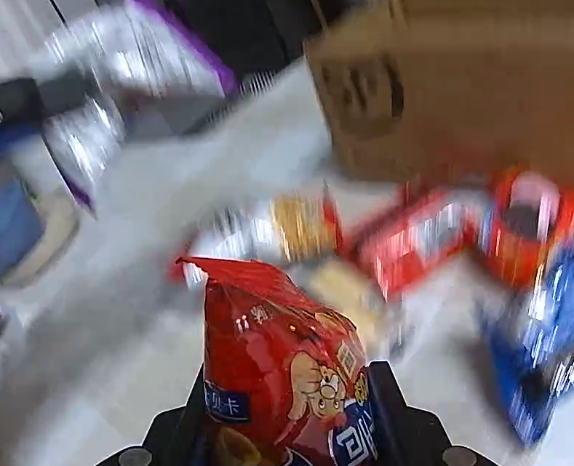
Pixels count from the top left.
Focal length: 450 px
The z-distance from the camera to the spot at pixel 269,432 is 8.4 cm.
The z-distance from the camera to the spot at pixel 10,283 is 59.0 cm.
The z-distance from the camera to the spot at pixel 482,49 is 18.1 cm.
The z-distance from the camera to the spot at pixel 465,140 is 22.7 cm.
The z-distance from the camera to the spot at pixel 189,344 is 31.9 cm.
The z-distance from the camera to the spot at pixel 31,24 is 269.2 cm.
